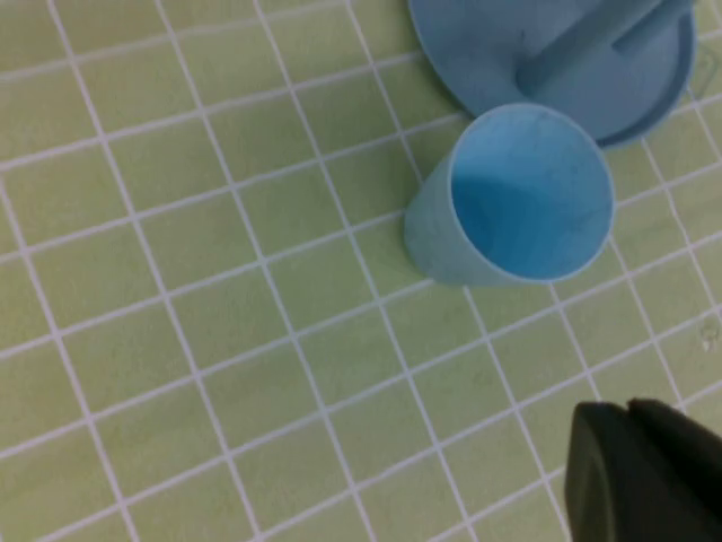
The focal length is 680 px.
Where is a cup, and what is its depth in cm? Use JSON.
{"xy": [512, 197], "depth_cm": 35.5}
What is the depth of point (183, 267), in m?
0.334
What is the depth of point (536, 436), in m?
0.363
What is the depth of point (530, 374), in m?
0.369
